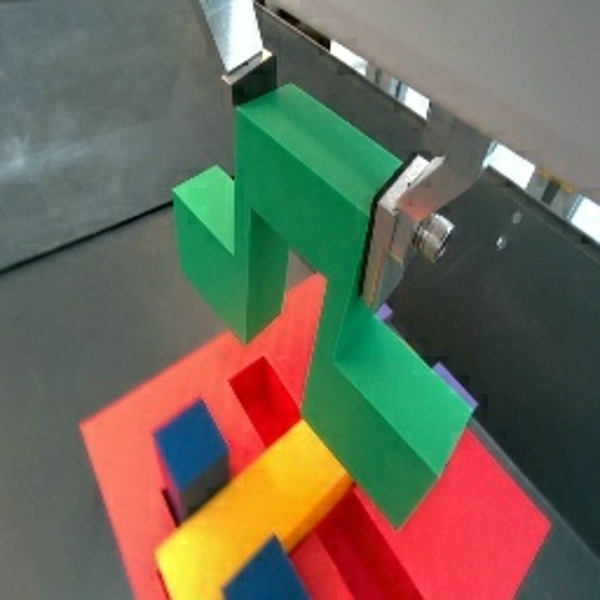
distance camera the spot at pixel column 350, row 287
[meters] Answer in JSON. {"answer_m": 0.123}
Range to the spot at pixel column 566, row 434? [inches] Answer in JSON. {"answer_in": 11.5}
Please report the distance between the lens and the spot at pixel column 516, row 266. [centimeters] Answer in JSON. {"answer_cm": 30.2}
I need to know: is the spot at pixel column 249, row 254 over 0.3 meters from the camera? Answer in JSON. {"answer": false}
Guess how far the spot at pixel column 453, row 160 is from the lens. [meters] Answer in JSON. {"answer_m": 0.089}
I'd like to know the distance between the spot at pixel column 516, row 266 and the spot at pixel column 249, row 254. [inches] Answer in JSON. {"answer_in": 9.8}
